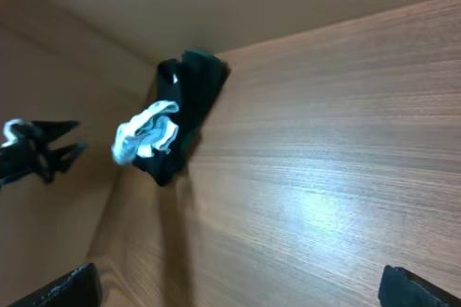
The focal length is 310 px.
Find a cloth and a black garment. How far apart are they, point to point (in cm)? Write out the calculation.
Cloth: at (147, 134), depth ≈ 65.8 cm
Black garment: at (201, 71), depth ≈ 64.4 cm
Gap across the image ≈ 17.7 cm
Depth gap = 65.8 - 64.4 = 1.4 cm
Total distance = √(gap across the image² + depth gap²) = √(17.7² + 1.4²) = 17.8 cm
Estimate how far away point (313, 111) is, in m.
0.467
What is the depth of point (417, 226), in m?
0.320
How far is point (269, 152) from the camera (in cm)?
49.9
